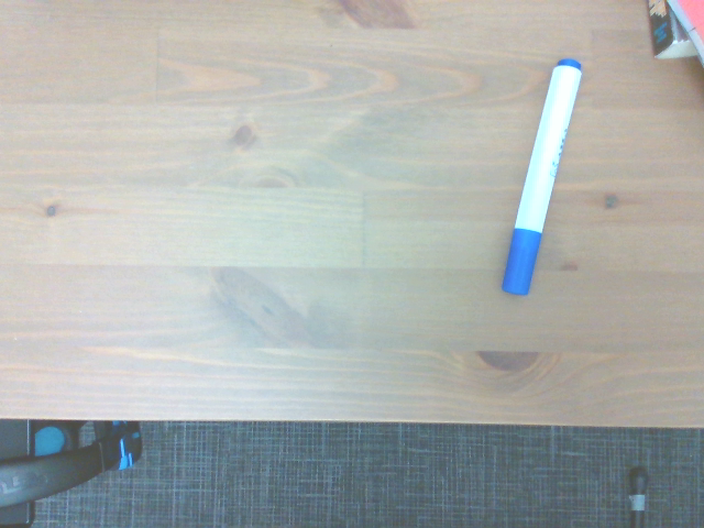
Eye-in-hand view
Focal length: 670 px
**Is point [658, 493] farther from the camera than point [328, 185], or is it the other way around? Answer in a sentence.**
Point [658, 493] lies farther out.

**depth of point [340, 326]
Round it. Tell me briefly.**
Roughly 14 inches.

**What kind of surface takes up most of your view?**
A wooden tabletop

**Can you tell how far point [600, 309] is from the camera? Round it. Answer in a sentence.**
Its depth is about 15 inches.

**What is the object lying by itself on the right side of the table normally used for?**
Writing or drawing

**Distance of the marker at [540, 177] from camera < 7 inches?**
No

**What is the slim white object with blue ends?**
A marker pen

